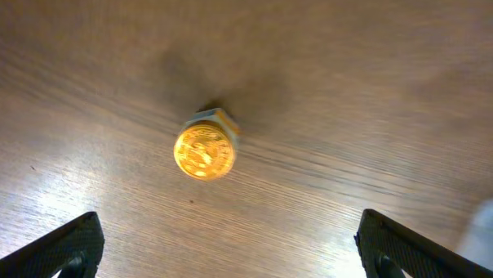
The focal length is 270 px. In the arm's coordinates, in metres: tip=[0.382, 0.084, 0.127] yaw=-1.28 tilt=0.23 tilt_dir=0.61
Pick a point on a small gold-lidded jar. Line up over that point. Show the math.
Small gold-lidded jar: at (205, 148)
Spot straight below the gripper: (243, 135)
Gap right in the picture ≈ -0.023 m
Gap up in the picture ≈ 0.004 m
Picture right, in the arm's axes = (cos(yaw), sin(yaw)) = (cos(-1.28), sin(-1.28)) = (0.287, -0.958)
Picture up, in the arm's axes = (-sin(yaw), cos(yaw)) = (0.958, 0.287)
Move = gap right × picture right + gap up × picture up = -0.023 × (0.287, -0.958) + 0.004 × (0.958, 0.287) = (-0.003, 0.023) m
New position = tip + move = (0.382, 0.084) + (-0.003, 0.023) = (0.379, 0.107) m
Distance to move = √((-0.003)² + 0.023²) = 0.023 m
Lined up before the move (within 0.02 m)? 0.023 ≥ 0.02, so no
